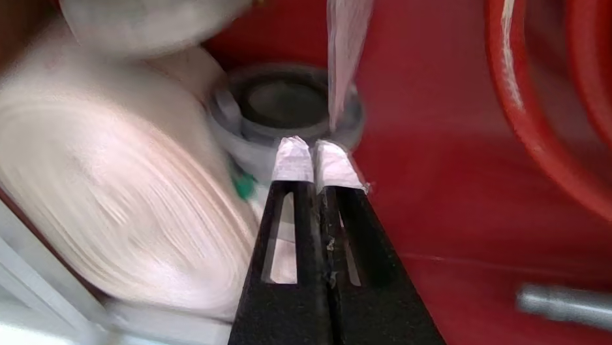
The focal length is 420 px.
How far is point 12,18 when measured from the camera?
1.039 feet

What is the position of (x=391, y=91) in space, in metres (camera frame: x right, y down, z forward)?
(0.067, -0.065, 0.340)

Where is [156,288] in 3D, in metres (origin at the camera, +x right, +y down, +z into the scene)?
(-0.140, 0.108, 0.387)

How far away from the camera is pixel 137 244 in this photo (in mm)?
346

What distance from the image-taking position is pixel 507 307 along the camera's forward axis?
453 millimetres

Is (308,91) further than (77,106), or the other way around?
(308,91)

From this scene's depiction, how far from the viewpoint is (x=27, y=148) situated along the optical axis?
0.26m

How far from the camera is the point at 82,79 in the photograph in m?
0.25

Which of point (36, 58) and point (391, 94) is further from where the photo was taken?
point (391, 94)

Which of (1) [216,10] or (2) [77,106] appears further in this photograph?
(2) [77,106]

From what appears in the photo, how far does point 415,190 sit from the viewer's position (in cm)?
42.2

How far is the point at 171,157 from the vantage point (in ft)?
0.89

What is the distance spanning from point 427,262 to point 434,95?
0.24 m

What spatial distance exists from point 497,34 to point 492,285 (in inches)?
13.45

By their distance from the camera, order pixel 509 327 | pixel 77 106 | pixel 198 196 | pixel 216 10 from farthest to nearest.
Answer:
pixel 509 327 > pixel 198 196 > pixel 77 106 > pixel 216 10

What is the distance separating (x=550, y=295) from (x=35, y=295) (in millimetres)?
476

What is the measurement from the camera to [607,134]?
0.23 metres

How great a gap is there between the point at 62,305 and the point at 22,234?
99mm

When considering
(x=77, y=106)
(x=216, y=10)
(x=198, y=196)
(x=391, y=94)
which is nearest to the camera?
(x=216, y=10)

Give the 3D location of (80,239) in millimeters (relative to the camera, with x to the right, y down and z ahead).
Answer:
(-192, 57, 345)

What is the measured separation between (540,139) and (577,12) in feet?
0.22

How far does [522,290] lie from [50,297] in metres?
0.45

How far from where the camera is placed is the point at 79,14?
0.20m
